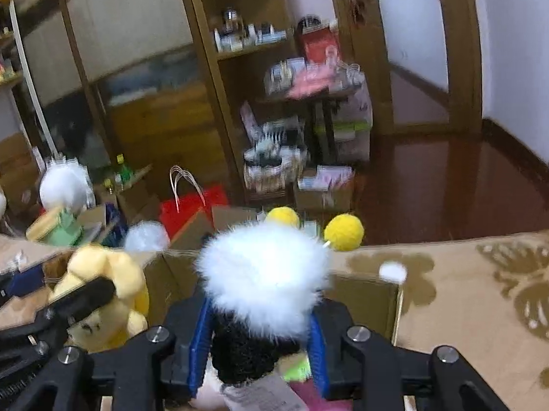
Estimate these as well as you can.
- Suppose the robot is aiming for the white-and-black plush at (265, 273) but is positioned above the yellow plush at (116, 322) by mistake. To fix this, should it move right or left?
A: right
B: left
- A
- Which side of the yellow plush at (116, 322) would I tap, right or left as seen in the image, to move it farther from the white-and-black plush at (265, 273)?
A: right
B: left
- A
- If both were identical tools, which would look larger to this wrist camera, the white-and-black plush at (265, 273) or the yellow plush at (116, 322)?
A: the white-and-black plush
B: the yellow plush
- A
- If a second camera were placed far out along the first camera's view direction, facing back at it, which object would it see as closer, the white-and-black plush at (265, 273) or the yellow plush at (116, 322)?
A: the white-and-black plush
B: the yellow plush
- B
